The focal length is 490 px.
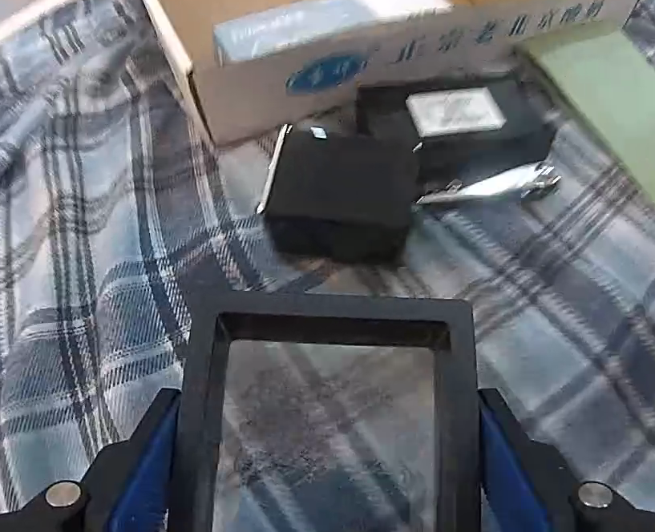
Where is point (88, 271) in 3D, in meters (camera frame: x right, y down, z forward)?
(-0.079, 0.002, 0.150)

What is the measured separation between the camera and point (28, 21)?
0.241 meters

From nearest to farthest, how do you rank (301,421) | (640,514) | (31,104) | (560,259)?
(640,514) < (301,421) < (560,259) < (31,104)

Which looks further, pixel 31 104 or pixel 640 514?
pixel 31 104

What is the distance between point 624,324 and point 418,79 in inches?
4.90

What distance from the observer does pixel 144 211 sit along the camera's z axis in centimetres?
16.4

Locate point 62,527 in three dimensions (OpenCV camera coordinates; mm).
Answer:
(-44, 43, 65)

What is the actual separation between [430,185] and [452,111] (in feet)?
0.092

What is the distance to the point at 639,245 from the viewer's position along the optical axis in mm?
156

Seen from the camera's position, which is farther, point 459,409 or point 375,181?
point 375,181

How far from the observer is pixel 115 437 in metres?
0.126

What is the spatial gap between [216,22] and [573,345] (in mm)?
207

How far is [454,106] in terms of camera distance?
16.6 centimetres

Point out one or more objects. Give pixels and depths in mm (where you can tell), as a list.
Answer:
- clear window (329,433)
- black block (341,200): 132 mm
- black labelled box (454,120): 162 mm
- green sheet (626,112): 182 mm

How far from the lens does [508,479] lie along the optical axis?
86 mm

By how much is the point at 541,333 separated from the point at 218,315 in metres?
0.096

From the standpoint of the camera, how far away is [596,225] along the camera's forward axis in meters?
0.161

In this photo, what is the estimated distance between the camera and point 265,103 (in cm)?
16.8
